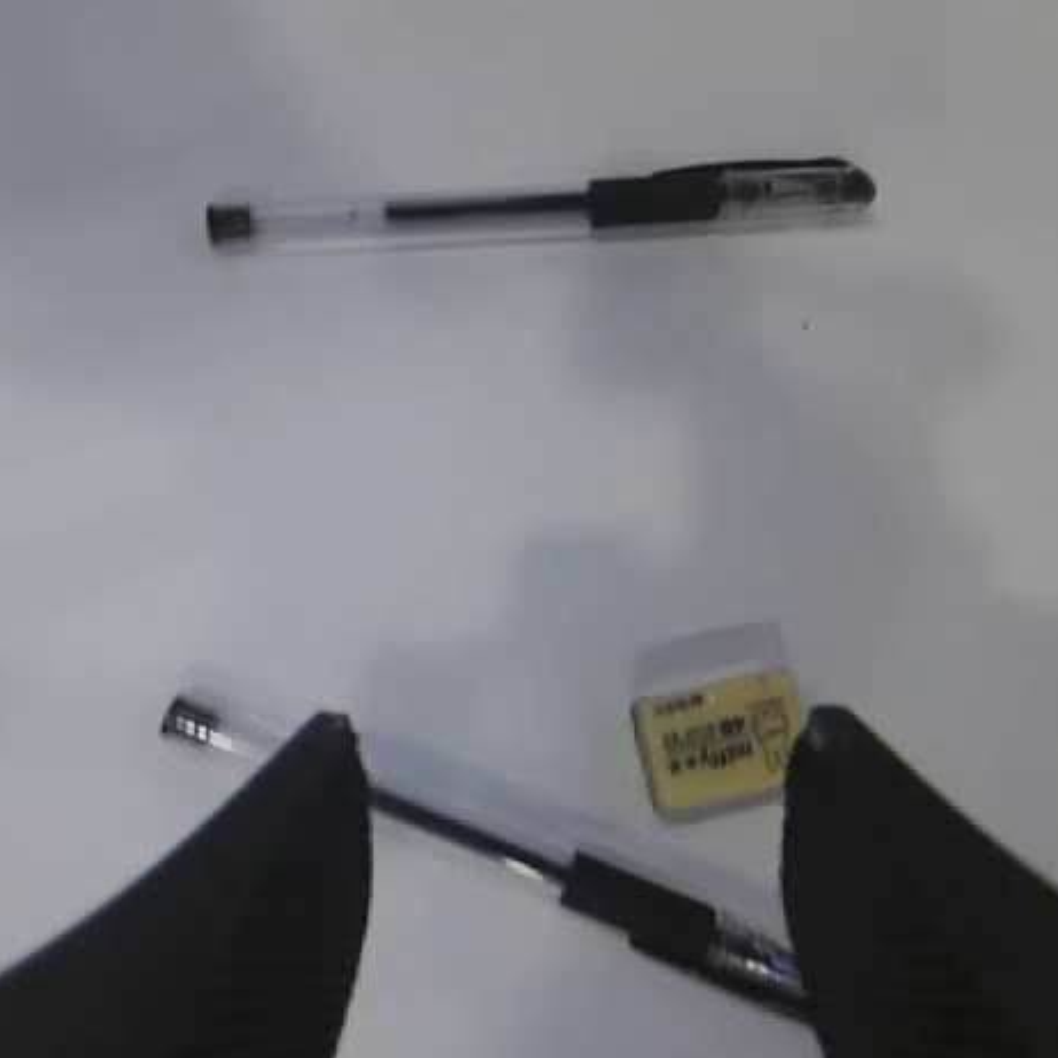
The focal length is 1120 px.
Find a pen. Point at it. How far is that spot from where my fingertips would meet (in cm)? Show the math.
Where the fingertips would meet: at (572, 742), depth ≈ 12.1 cm
Pen: at (729, 193), depth ≈ 26.1 cm
Ahead = object depth - fingertip depth = 26.1 - 12.1 = 14.0 cm
Right of the fingertips ≈ 3.5 cm
Down from the fingertips ≈ -9.8 cm
Straight-line distance = √(ahead² + right² + down²) = √(14.0² + 3.5² + (-9.8)²) = 17.4 cm
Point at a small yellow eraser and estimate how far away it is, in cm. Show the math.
Position in the image: (713, 743)
Edge pixels: (708, 683), (735, 801)
Size in the image = √((735 - 708)² + (801 - 683)²) = 121 px
Actual size ≈ 2.4 cm
Depth = focal length × actual size / size in the image = 1120 × 2.4 / 121 = 22.2 cm
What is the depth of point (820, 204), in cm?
27.0
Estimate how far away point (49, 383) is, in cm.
23.1
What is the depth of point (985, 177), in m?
0.28
